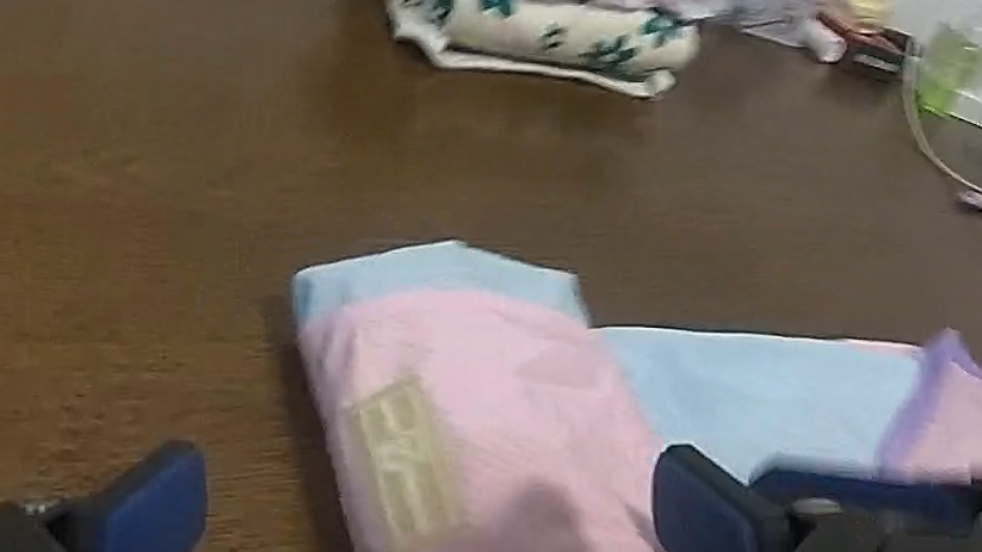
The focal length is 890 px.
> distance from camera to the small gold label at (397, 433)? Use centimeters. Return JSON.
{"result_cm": 19.8}
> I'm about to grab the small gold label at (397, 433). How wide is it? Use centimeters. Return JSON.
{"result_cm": 1.8}
